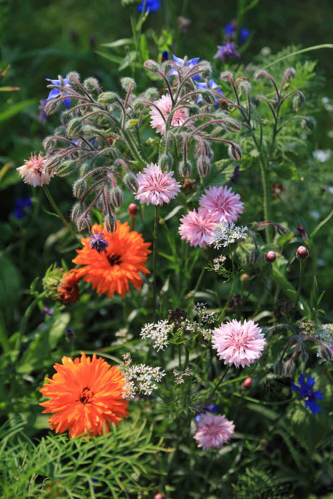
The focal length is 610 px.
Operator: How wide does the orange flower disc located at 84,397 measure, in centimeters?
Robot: Approx. 6.4 centimeters
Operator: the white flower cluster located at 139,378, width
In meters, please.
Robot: Approx. 0.026 meters
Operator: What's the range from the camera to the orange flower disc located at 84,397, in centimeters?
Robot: Approx. 46.0 centimeters
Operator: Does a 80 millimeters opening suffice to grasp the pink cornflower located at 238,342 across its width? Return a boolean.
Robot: True
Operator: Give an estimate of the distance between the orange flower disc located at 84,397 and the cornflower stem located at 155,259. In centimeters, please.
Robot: Approx. 12.3 centimeters
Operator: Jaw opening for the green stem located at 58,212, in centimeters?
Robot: Approx. 0.3 centimeters
